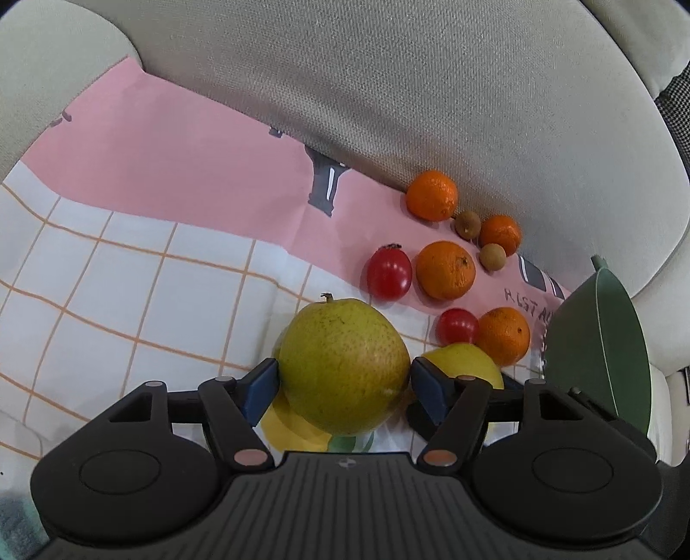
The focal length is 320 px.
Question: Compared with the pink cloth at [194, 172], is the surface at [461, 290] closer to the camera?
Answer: no

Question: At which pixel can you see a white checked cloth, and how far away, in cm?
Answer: [108, 302], 11.5 centimetres

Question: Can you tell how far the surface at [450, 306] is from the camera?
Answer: 22.6 centimetres

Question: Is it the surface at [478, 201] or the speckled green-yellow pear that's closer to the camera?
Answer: the speckled green-yellow pear

